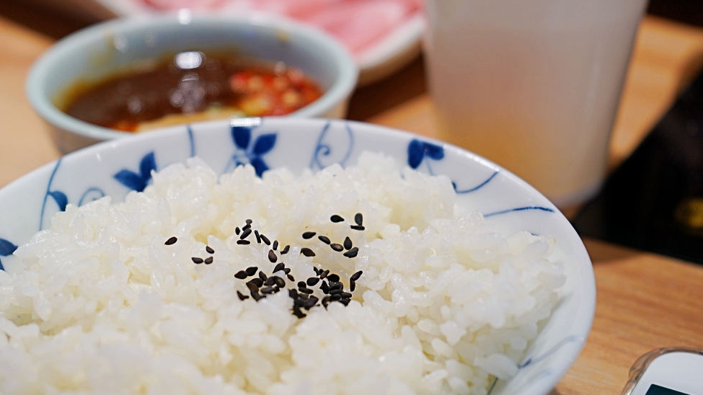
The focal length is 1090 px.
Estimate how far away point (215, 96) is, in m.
0.312
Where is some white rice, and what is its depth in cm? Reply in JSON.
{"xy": [260, 361], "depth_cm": 19.8}
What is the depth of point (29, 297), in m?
0.207
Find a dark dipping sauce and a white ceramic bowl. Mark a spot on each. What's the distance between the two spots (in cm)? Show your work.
Dark dipping sauce: at (192, 92), depth ≈ 31.3 cm
White ceramic bowl: at (174, 39), depth ≈ 32.9 cm
Difference in the image plane ≈ 1.9 cm
Depth difference = 32.9 − 31.3 = 1.6 cm
Straight-line distance = √(difference in the image plane² + depth difference²) = √(1.9² + 1.6²) = 2.5 cm
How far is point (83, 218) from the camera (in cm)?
22.0
